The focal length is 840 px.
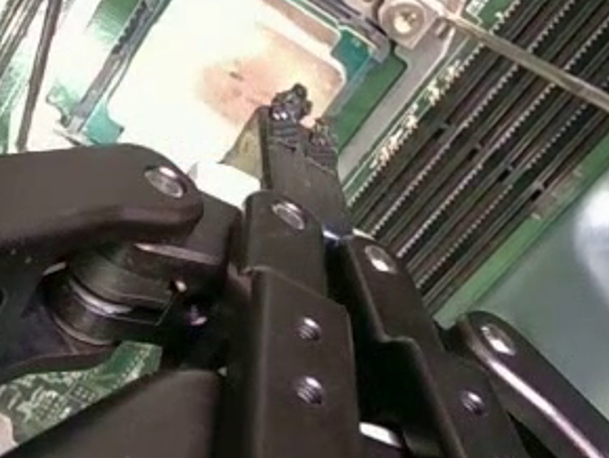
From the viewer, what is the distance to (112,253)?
105mm

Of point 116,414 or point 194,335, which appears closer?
point 116,414

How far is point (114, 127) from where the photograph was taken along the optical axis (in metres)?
0.186

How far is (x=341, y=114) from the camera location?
0.641 ft

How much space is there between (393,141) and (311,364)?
12.0 cm

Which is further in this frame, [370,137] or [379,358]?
[370,137]

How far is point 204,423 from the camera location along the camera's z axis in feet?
0.268

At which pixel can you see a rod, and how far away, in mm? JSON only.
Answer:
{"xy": [561, 80], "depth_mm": 177}

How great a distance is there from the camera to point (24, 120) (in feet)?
0.612

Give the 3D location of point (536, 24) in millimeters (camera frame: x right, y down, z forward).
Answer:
(50, -44, 184)

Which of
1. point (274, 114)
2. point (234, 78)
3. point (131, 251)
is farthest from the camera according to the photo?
point (234, 78)

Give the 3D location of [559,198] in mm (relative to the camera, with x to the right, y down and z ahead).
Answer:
(62, -8, 213)

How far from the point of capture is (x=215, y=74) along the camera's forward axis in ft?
0.587

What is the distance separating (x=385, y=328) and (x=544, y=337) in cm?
10.3

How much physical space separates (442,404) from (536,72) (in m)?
0.112

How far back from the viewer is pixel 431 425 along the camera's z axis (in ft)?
0.307

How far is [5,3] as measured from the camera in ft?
0.564

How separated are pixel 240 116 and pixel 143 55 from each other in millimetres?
25
